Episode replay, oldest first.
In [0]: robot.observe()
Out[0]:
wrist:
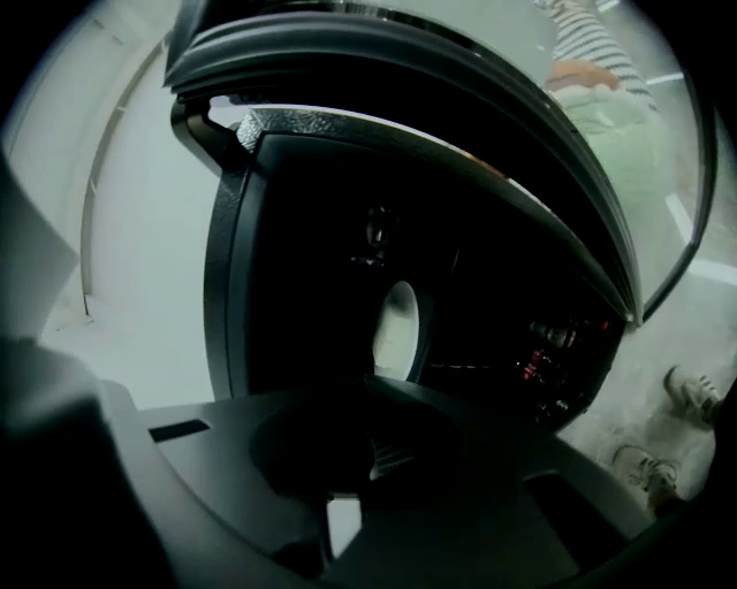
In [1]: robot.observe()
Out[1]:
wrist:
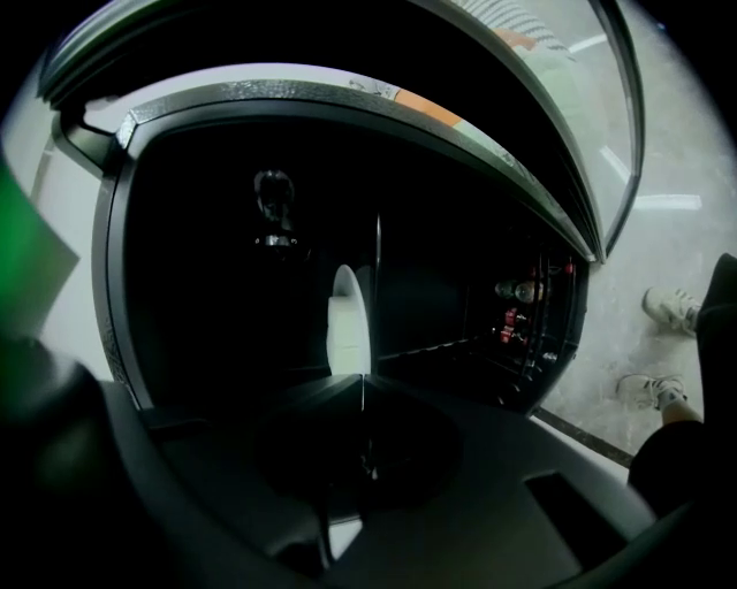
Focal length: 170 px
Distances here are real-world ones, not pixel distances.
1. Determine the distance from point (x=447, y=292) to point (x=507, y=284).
Approximately 19.0 centimeters
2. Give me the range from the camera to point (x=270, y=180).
Approximately 8.6 centimeters
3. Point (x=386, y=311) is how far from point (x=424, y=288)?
Approximately 11.6 centimeters
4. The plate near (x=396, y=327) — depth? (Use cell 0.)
Approximately 20.0 centimeters
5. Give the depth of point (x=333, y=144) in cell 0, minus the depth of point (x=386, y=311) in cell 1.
-34.8 centimeters
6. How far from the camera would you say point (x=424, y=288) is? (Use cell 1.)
Approximately 43.4 centimeters
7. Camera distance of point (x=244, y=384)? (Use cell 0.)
Approximately 9.9 centimeters
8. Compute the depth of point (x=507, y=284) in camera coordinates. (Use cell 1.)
Approximately 43.1 centimeters
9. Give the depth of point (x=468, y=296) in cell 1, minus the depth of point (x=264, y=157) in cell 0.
41.9 centimeters
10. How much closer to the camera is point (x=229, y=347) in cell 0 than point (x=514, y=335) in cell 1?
36.1 centimeters
